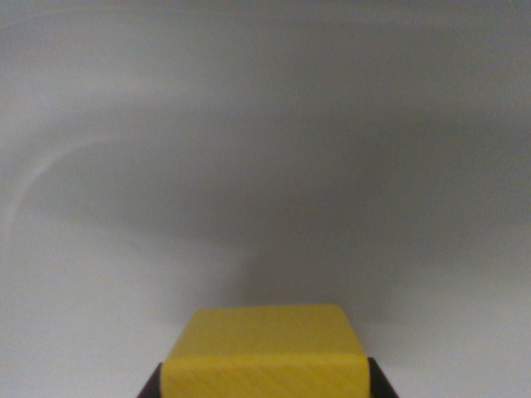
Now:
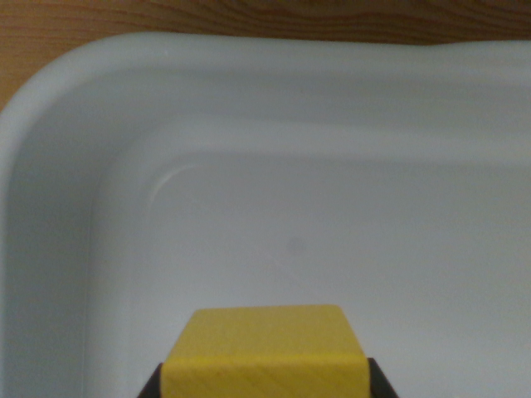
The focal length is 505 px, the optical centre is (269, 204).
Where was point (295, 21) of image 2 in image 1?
out of view
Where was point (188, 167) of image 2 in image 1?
[92, 131]
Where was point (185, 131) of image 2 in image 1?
[83, 48]
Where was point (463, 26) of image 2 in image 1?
out of view
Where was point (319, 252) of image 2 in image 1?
[387, 325]
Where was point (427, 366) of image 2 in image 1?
out of view
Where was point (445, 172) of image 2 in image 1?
out of view
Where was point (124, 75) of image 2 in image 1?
out of view
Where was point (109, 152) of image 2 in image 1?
out of view
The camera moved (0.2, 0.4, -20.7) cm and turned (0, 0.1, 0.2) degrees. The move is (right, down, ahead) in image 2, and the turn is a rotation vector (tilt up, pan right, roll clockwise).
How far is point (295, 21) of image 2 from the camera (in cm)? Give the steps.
Same point in image 1: out of view, so can't triangulate
Depth ~ 37.3 cm
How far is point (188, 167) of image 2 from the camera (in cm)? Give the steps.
Same point in image 1: (92, 131)
Lens distortion: small
With the camera's turn undone = (92, 131) rotated by (0, -0.1, -0.2) degrees = (91, 132)
Parallax in x = 91 - 188 = -97 px
Pixels from centre = 91 - 269 = -178 px
Depth = (focal length * move right - pixels from centre * move ahead) / parallax = (505 * 0.2 - (-178) * (-20.7)) / (-97) = (101 - 3684.6) / (-97) = -3583.6 / (-97) = 36.9 cm
